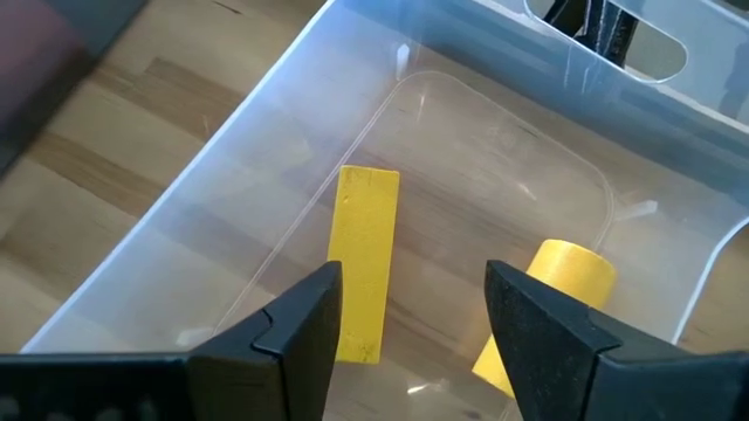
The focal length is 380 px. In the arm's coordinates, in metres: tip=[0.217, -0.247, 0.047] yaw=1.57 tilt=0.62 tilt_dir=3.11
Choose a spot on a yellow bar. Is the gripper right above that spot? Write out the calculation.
Yellow bar: at (363, 232)
Spot straight below the gripper: (403, 288)
Error right in the picture ≈ -0.017 m
Error up in the picture ≈ 0.021 m
Picture right, in the arm's axes = (cos(yaw), sin(yaw)) = (cos(1.57), sin(1.57)) = (0.001, 1.000)
Picture up, in the arm's axes = (-sin(yaw), cos(yaw)) = (-1.000, 0.001)
Move = error right * picture right + error up * picture up = -0.017 * (0.001, 1.000) + 0.021 * (-1.000, 0.001) = (-0.021, -0.017) m
Goal = tip + move = (0.217, -0.247) + (-0.021, -0.017) = (0.196, -0.264) m
Length of the move = sqrt((-0.021)^2 + (-0.017)^2) = 0.027 m
Lined up (within 0.02 m)? 0.027 >= 0.02, so no
